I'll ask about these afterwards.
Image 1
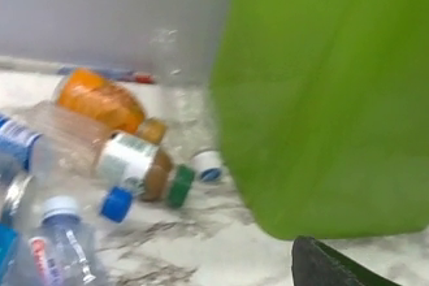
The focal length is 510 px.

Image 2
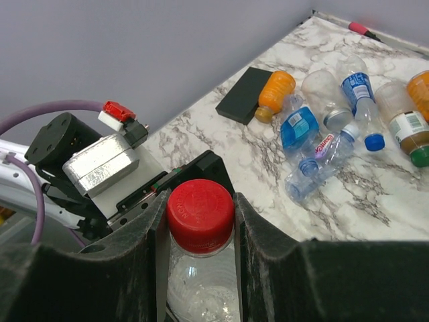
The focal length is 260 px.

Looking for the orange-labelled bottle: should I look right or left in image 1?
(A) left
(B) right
A
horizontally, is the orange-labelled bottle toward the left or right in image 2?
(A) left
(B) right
B
